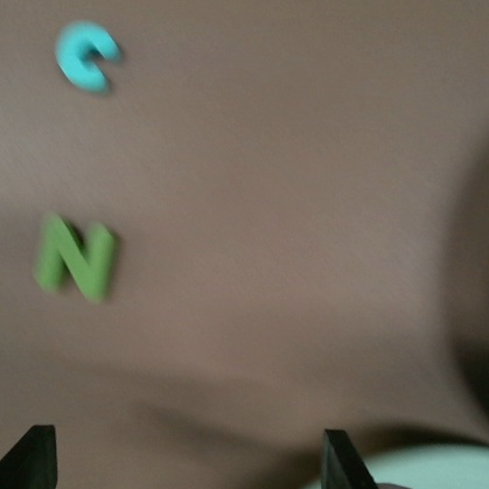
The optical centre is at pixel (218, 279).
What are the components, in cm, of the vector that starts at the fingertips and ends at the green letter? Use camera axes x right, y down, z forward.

(-5.7, -7.3, 3.2)

